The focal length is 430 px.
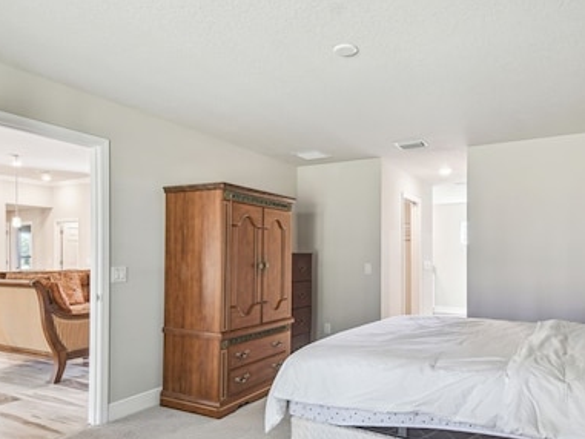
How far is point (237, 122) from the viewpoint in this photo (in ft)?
12.9

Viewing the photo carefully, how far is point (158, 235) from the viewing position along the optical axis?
12.7 feet

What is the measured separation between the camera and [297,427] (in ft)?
7.27

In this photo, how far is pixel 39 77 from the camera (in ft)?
10.4

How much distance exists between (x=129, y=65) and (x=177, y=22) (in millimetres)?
698

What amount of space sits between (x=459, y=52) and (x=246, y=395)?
3011 mm

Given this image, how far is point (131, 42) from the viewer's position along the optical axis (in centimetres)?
258

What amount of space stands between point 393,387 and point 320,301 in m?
3.55

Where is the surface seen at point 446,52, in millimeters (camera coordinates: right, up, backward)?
(889, 942, -2487)

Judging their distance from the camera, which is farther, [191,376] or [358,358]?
[191,376]

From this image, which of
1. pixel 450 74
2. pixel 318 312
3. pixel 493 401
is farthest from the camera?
pixel 318 312

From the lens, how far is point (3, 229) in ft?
28.1

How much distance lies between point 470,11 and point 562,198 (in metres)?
2.71

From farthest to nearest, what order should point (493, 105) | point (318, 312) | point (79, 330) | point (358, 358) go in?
point (318, 312) → point (79, 330) → point (493, 105) → point (358, 358)

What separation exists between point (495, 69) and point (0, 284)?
5.16 meters

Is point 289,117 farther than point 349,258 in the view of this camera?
No

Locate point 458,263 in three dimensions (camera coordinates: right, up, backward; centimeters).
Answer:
(346, -92, -857)

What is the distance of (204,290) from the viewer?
3.55 m

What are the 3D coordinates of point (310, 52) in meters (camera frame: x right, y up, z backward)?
(0.12, 0.94, -2.58)

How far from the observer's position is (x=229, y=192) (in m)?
3.59

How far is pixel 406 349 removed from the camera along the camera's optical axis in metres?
2.17

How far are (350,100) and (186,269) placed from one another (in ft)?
6.23

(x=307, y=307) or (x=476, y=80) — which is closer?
(x=476, y=80)
